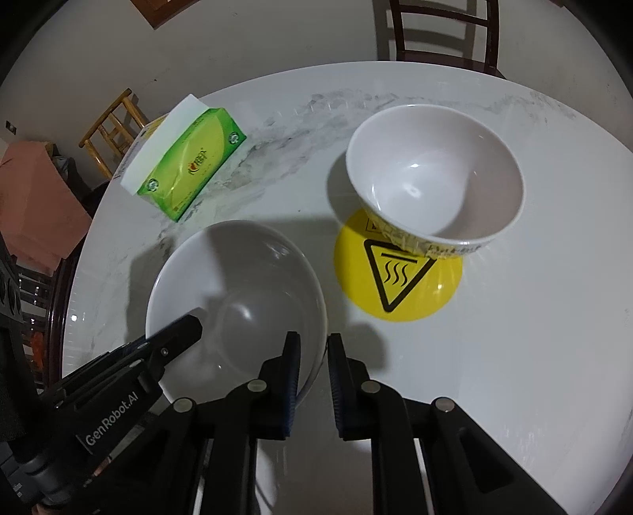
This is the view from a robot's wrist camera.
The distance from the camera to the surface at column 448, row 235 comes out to 15.8 centimetres.
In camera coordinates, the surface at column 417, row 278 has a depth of 16.1 centimetres.
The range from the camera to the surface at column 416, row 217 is 17.1 centimetres.
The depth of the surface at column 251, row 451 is 5.3 centimetres.
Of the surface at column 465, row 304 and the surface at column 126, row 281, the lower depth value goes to the surface at column 465, row 304.
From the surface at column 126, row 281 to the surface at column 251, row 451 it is 31.1 centimetres.
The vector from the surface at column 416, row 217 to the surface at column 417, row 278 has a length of 4.8 centimetres.
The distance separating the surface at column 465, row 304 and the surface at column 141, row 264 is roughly 34.2 centimetres.
